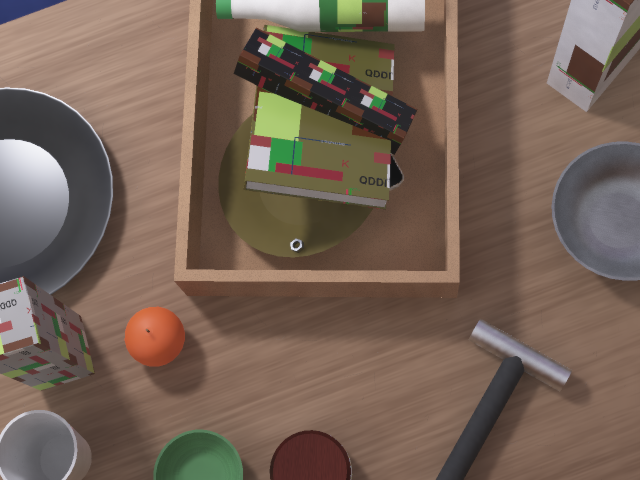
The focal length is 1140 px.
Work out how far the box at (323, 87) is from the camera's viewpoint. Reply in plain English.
Close to 1.21 meters.
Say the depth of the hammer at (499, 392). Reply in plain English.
Maybe 1.20 meters.
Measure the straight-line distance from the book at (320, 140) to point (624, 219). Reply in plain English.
Somewhere around 0.35 meters.
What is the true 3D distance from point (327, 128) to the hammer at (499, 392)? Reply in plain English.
That's roughly 0.33 meters.
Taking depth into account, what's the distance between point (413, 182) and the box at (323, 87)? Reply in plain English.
About 0.16 meters.
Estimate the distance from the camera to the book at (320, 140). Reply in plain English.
The depth is 1.21 meters.
